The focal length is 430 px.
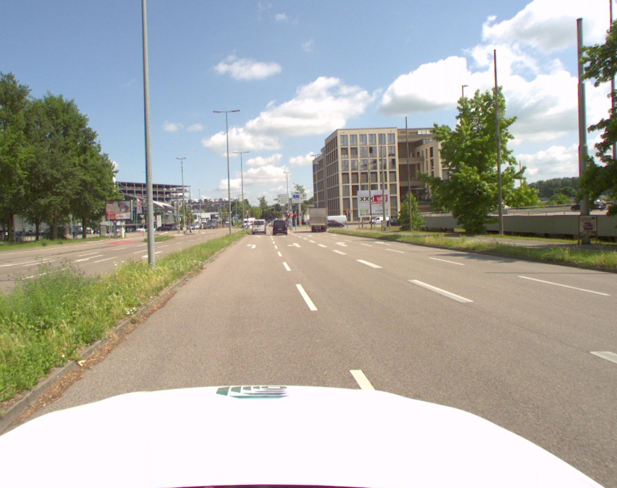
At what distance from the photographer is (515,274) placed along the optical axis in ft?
41.2

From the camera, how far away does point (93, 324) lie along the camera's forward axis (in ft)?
17.7

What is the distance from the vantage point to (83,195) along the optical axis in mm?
53212

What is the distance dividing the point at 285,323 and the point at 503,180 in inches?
1122

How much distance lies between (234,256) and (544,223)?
2476 cm

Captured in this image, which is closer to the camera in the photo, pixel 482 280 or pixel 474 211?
pixel 482 280

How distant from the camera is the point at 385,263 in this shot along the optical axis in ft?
52.0

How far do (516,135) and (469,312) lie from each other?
27.6 m

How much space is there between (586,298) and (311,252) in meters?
13.4

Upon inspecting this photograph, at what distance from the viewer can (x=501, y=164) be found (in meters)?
28.0

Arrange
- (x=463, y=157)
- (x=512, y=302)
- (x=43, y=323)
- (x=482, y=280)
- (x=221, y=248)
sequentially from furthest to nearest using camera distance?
(x=463, y=157)
(x=221, y=248)
(x=482, y=280)
(x=512, y=302)
(x=43, y=323)

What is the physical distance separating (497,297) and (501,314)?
1.73 meters

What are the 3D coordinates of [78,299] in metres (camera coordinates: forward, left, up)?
(6.40, 3.65, -0.87)

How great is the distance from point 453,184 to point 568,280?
21518mm

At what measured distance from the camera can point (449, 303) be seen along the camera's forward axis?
8437 mm

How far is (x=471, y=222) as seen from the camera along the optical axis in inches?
1271

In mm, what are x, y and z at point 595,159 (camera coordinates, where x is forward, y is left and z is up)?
(18515, -10900, 3287)

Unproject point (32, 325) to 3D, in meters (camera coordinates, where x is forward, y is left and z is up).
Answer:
(5.05, 3.49, -1.02)

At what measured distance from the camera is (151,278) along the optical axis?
31.3 ft

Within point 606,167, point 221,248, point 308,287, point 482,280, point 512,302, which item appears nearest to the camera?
point 512,302

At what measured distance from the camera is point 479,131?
3287 cm

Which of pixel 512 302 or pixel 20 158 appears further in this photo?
pixel 20 158

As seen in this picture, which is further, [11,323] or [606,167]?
[606,167]
